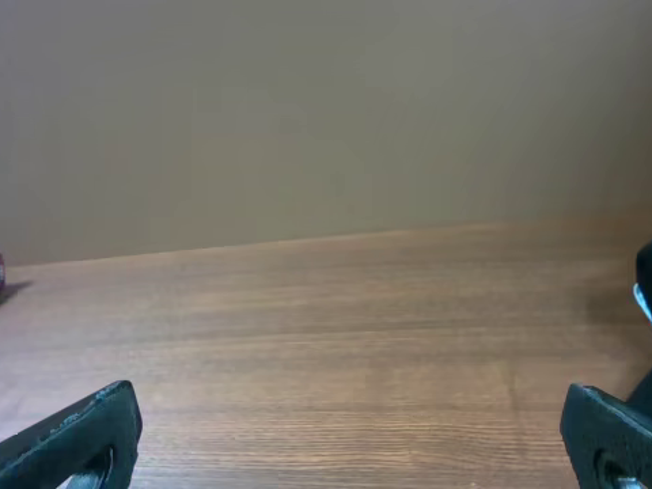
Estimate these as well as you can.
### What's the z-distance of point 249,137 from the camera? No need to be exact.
roughly 60 centimetres

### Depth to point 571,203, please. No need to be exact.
roughly 56 centimetres

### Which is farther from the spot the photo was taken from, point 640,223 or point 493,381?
point 640,223

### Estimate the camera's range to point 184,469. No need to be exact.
roughly 32 centimetres

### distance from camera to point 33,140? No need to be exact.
roughly 65 centimetres

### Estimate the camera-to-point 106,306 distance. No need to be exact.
roughly 57 centimetres

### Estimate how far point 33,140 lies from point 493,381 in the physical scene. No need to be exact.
roughly 68 centimetres

